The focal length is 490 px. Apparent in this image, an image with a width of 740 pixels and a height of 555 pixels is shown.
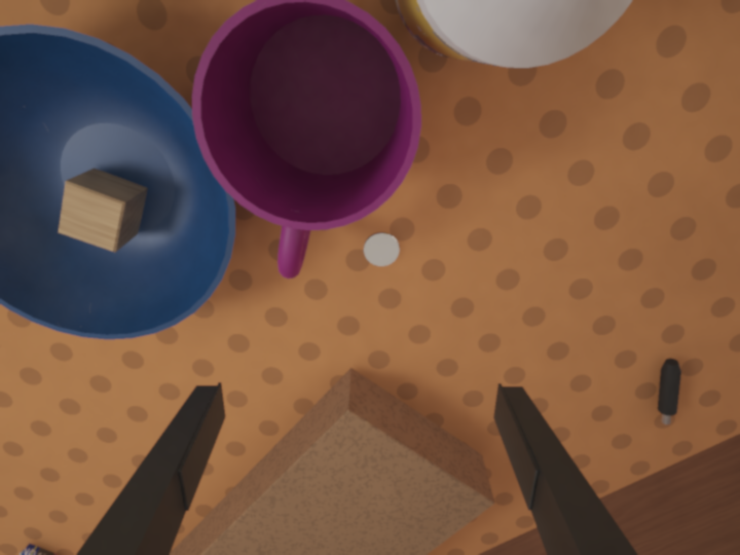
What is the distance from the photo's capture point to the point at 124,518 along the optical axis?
10.2 centimetres

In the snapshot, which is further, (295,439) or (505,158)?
(295,439)

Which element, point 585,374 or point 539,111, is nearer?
point 539,111

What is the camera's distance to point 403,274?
0.289 meters

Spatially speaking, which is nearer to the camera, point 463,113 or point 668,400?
point 463,113

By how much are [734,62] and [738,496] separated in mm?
431

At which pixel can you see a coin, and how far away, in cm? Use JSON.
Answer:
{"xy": [381, 249], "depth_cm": 28.0}

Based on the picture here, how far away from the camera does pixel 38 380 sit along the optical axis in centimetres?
32.3

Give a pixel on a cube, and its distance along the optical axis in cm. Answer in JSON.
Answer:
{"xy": [102, 209], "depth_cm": 23.8}

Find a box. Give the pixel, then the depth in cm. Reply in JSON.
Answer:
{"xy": [350, 484], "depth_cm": 30.4}

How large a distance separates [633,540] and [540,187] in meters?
0.433

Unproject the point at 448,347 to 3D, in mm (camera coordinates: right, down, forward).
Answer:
(50, 45, 311)

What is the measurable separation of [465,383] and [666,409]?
13.2 centimetres

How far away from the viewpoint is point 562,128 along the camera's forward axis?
0.829 ft

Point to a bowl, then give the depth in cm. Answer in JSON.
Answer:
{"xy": [123, 136], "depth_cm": 25.1}

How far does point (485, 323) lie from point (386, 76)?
0.156 meters

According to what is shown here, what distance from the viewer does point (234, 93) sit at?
213 millimetres

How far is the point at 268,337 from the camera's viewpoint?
12.12 inches

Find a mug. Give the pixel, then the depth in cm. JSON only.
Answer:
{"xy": [306, 116], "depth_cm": 24.6}

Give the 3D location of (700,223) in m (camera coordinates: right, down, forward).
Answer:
(0.186, -0.030, 0.275)

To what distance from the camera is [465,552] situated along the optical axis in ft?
1.299

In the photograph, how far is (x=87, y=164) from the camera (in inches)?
10.12

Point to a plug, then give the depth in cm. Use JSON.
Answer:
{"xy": [669, 390], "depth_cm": 31.2}
